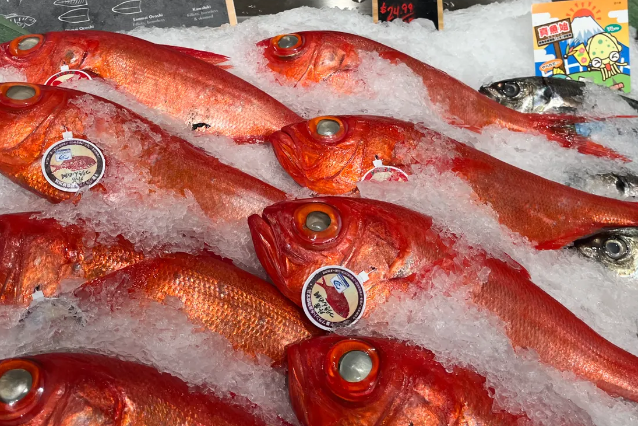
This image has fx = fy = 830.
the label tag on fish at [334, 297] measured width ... 4.4 cm
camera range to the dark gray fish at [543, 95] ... 80.0 cm
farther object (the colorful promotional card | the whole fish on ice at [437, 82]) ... the colorful promotional card
